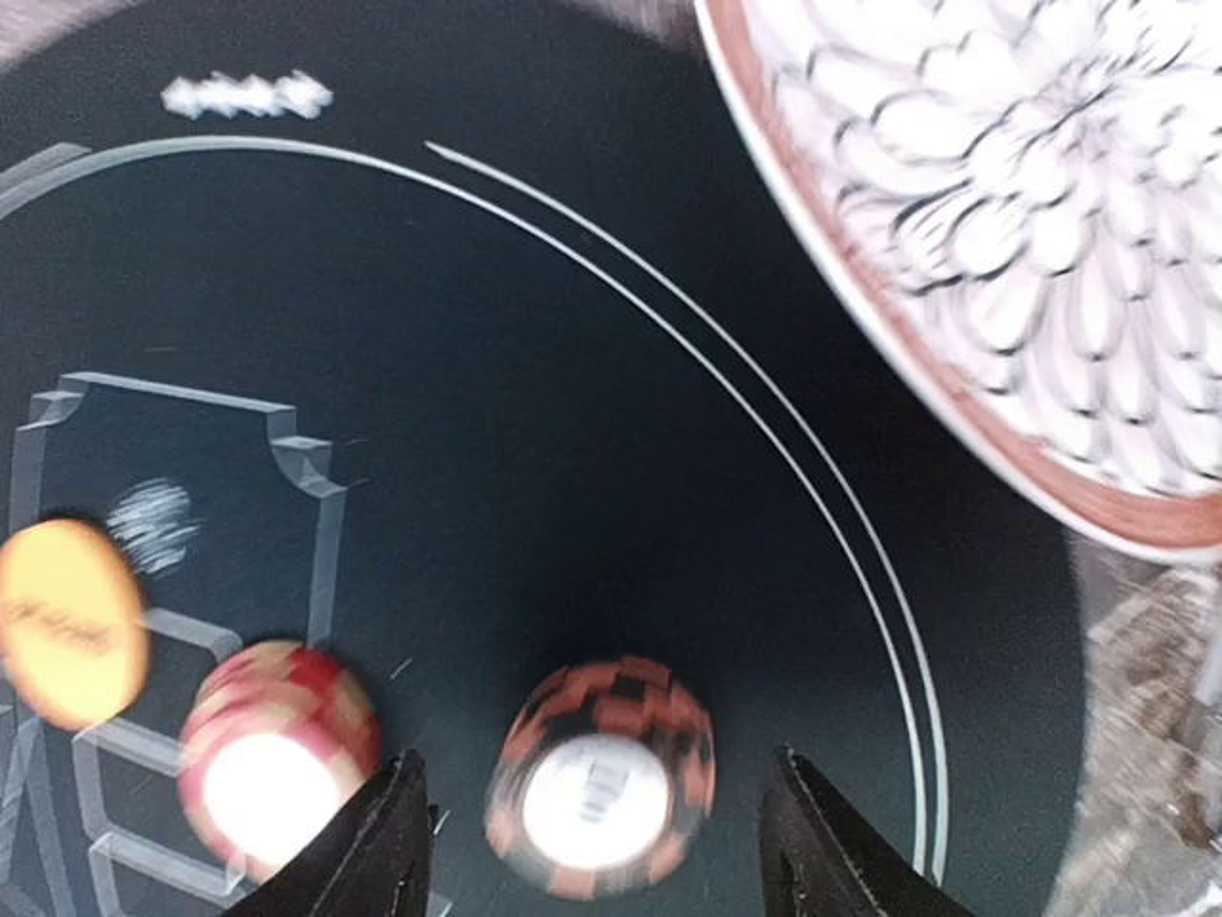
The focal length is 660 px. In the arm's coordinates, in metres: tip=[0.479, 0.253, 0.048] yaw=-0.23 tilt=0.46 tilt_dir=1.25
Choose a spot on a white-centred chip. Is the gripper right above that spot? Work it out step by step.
White-centred chip: at (596, 807)
Going straight down, the gripper lands at: (593, 752)
Offset right in the image: about 0.001 m
Offset up in the image: about -0.012 m
Image right, in the arm's axes = (cos(yaw), sin(yaw)) = (cos(-0.23), sin(-0.23)) = (0.974, -0.228)
Image up, in the arm's axes = (-sin(yaw), cos(yaw)) = (0.228, 0.974)
Move = offset right * image right + offset up * image up = 0.001 * (0.974, -0.228) + (-0.012) * (0.228, 0.974) = (-0.002, -0.012) m
Goal = tip + move = (0.479, 0.253) + (-0.002, -0.012) = (0.477, 0.241) m
Distance to move = sqrt((-0.002)^2 + (-0.012)^2) = 0.012 m
Lined up (within 0.02 m)? 0.012 < 0.02, so yes
